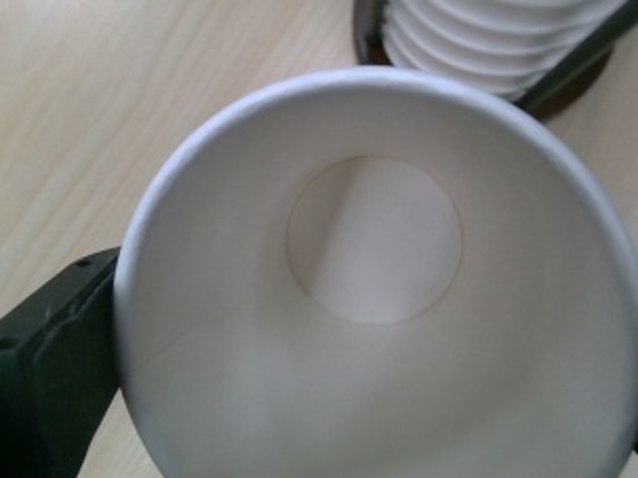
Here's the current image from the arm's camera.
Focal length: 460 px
Depth of the surface at x=36, y=260 minus depth of the surface at x=413, y=245 (centimetres)? Reply in plain English.
Answer:
8.9 cm, approximately.
Depth of the surface at x=388, y=249 minus depth of the surface at x=62, y=304 (centimetres)? Reply in plain English.
Answer:
5.1 cm, approximately.
Depth of the surface at x=542, y=83 minus depth of the surface at x=445, y=253 (centimetres)? Reply in plain English.
Answer:
4.7 cm, approximately.
At what distance from the camera does the surface at x=573, y=125 appear (centimetres)? Reply in plain English.
Answer:
The surface at x=573, y=125 sits about 19.6 cm away.
Distance of the surface at x=62, y=304 relative to the surface at x=388, y=249 (centimetres)? Reply in plain English.
Answer:
Approximately 7.2 cm.
distance the surface at x=445, y=253 and the surface at x=542, y=83
(Unit: centimetres) Reply in plain English.
Answer:
Looks like 8.5 cm.
